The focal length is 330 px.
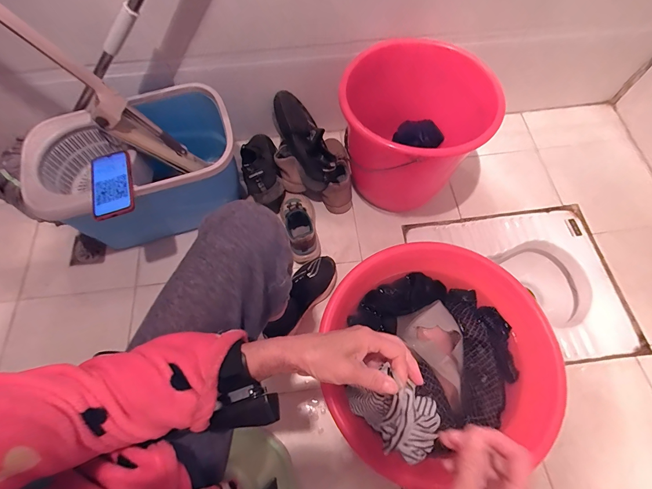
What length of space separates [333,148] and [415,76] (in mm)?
338

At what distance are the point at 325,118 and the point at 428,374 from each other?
81.2cm

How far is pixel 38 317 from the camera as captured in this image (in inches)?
35.21

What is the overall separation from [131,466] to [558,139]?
136.9 cm

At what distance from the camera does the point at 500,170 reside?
3.489 ft

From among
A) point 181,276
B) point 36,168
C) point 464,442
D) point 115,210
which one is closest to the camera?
point 464,442

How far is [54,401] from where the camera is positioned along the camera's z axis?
10.87 inches

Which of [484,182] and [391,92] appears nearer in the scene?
[391,92]

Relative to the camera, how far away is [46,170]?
0.78 meters

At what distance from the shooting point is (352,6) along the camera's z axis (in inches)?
34.33

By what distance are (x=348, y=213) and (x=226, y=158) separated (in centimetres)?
39.1

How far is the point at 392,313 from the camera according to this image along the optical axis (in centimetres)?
78.3

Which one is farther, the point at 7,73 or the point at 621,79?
the point at 621,79

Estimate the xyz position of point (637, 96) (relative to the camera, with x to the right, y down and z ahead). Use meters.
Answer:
(1.007, -0.479, 1.073)

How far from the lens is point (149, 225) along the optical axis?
887mm

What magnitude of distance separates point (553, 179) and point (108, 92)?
1233mm

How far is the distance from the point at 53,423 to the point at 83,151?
0.80m

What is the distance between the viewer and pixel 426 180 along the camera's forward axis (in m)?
0.91

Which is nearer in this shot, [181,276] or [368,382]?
[368,382]

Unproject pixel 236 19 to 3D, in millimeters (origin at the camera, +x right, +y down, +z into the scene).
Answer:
(-215, -541, 797)

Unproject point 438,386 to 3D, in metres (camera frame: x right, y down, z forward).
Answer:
(0.242, 0.304, 0.711)

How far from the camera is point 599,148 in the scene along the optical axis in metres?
1.09

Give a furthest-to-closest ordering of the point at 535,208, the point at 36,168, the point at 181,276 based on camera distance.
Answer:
the point at 535,208, the point at 36,168, the point at 181,276
